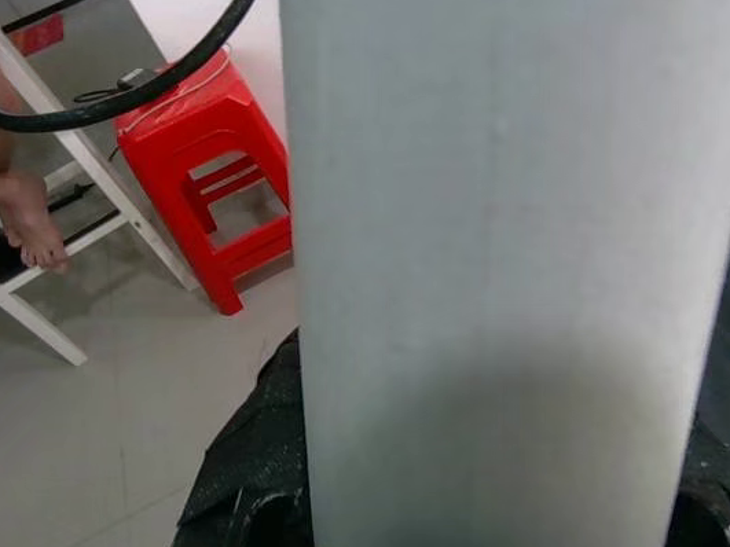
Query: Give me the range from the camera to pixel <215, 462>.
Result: 0.066 meters
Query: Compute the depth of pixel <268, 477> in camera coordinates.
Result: 0.062 meters
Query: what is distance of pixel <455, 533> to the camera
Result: 0.055 meters
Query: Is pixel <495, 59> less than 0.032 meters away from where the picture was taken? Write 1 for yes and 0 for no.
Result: 0
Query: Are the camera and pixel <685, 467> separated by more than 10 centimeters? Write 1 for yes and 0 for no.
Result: 0
